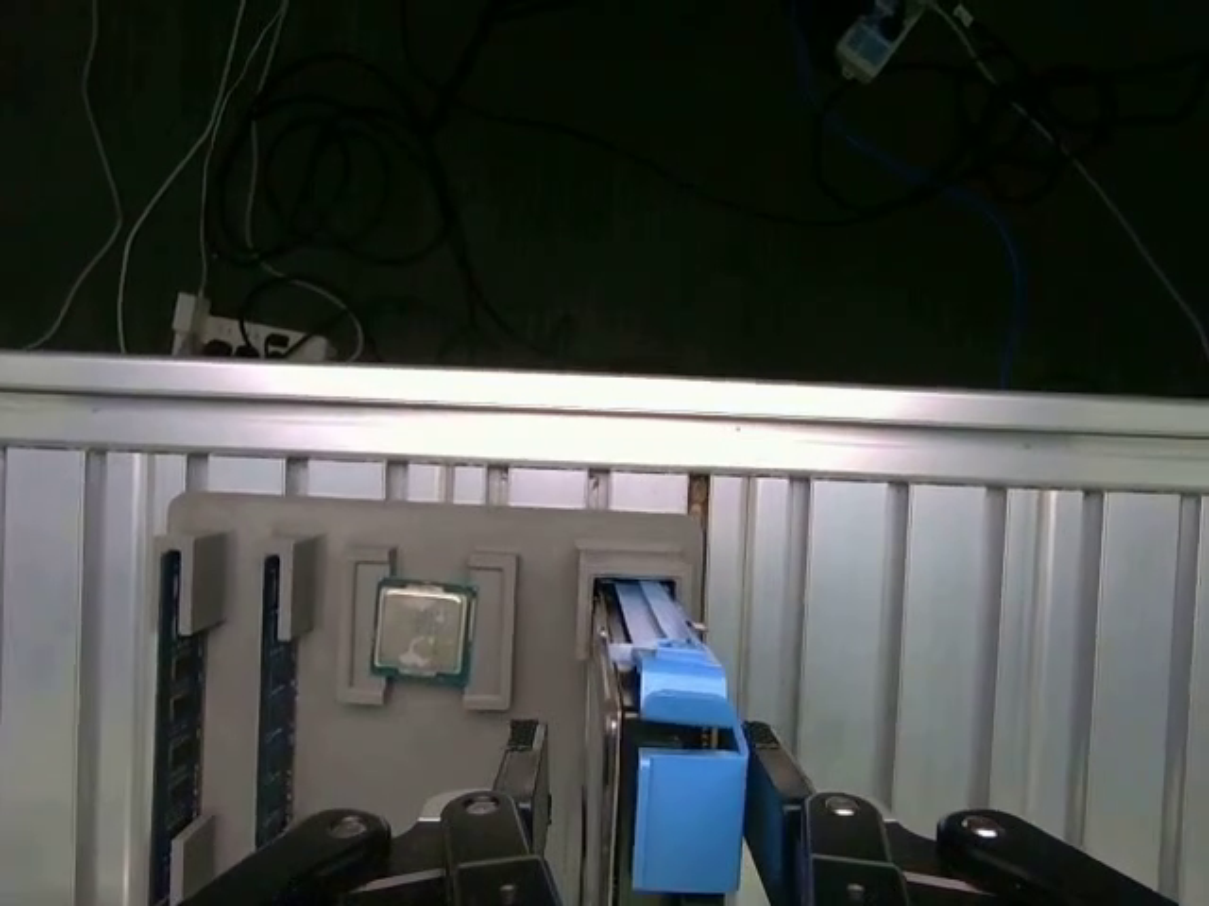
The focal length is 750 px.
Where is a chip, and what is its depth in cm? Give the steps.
Pixel: (422, 629)
Endpoints: (375, 625), (467, 635)
Apparent span = √((467 - 375)² + (635 - 625)²) = 93 px
Physical span ≈ 3.4 cm
Depth = focal length · physical span / apparent span = 750 · 3.4 / 93 = 27.4 cm
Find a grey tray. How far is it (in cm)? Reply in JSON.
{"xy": [376, 529], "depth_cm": 28.5}
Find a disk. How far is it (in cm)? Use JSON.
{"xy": [679, 754], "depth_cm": 13.9}
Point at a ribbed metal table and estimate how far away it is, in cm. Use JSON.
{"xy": [981, 625], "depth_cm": 29.9}
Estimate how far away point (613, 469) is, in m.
0.296
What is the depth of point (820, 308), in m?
1.139
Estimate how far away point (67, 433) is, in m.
0.292
